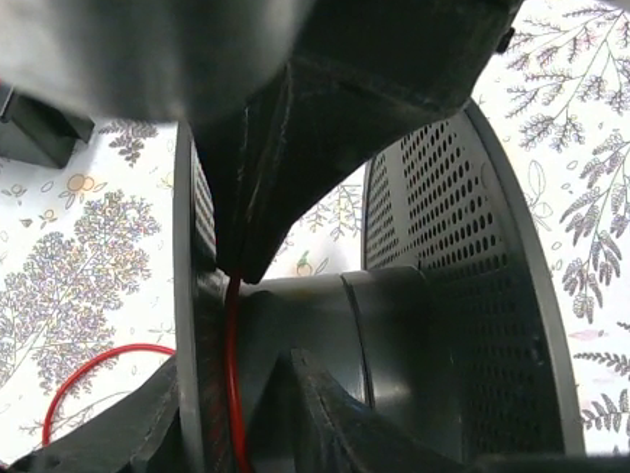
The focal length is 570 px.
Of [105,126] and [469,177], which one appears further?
[105,126]

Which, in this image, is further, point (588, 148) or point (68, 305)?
point (588, 148)

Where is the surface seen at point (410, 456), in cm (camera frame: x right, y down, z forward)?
(1.3, 2.9, 7.4)

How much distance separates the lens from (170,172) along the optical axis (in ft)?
1.077

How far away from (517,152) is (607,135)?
0.049 meters

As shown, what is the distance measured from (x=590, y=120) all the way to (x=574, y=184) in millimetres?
40

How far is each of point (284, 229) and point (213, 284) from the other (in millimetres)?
23

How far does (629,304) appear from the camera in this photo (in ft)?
0.988

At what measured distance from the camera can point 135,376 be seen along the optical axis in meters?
0.290

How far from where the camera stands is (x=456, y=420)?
16.0cm

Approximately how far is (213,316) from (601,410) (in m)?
0.231

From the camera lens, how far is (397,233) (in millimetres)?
220

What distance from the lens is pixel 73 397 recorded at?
28.7 cm

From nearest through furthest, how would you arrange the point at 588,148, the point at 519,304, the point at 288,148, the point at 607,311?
the point at 288,148 < the point at 519,304 < the point at 607,311 < the point at 588,148

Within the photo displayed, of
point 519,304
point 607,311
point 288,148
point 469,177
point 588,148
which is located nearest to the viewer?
point 288,148

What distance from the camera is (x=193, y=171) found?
0.119 m

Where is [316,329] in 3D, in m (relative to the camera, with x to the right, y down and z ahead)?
(0.000, 0.027, 0.165)

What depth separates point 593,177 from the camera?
324mm

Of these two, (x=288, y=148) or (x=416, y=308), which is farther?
(x=416, y=308)

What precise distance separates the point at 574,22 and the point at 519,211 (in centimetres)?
26.9

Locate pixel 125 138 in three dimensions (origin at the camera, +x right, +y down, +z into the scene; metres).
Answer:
(-0.114, -0.059, 0.336)

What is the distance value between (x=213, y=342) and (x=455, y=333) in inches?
2.89

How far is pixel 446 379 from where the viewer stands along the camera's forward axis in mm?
163
